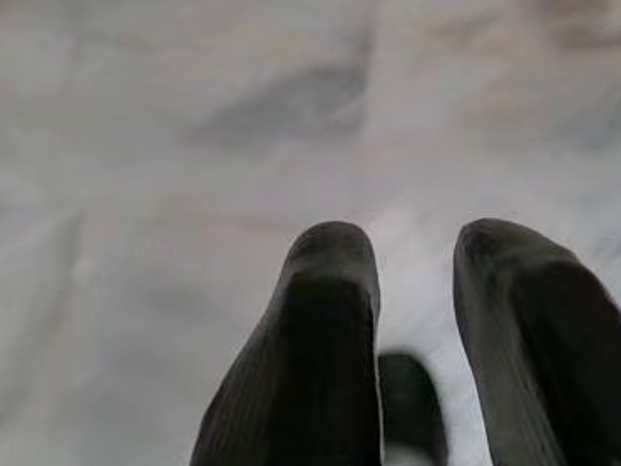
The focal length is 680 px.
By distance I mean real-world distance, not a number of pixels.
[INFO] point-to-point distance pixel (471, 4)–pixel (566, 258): 0.720 metres.
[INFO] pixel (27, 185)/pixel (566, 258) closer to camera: Pixel (566, 258).
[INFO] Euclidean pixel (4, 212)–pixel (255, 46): 0.334 metres.
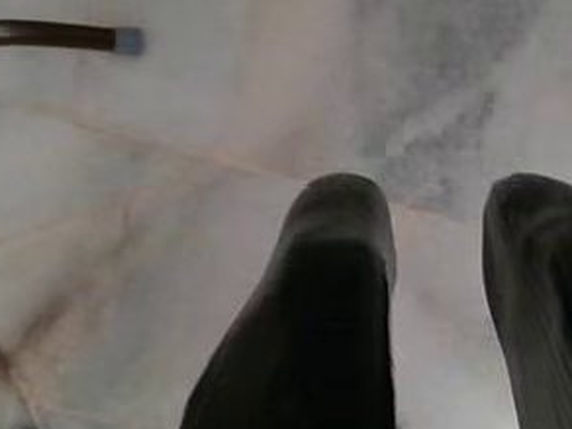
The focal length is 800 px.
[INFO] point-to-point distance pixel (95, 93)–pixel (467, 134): 0.340 metres.
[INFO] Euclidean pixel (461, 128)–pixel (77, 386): 0.394 metres.
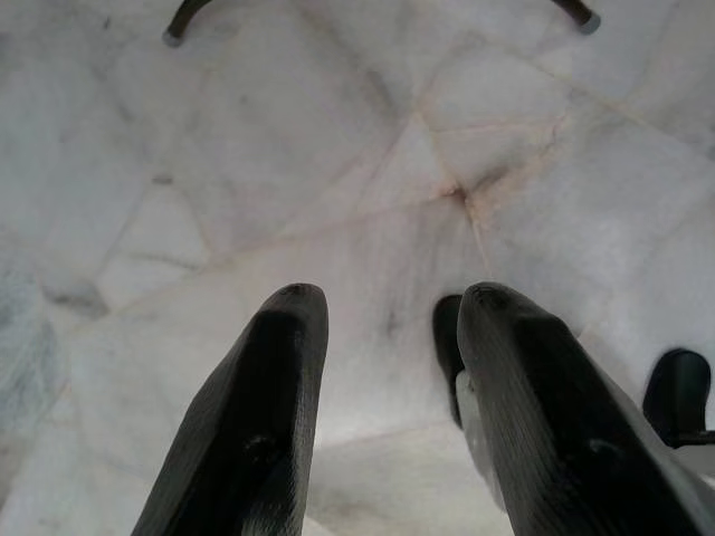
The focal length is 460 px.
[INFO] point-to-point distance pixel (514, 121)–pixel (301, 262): 0.384 metres.
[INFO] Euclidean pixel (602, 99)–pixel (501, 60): 0.158 metres.
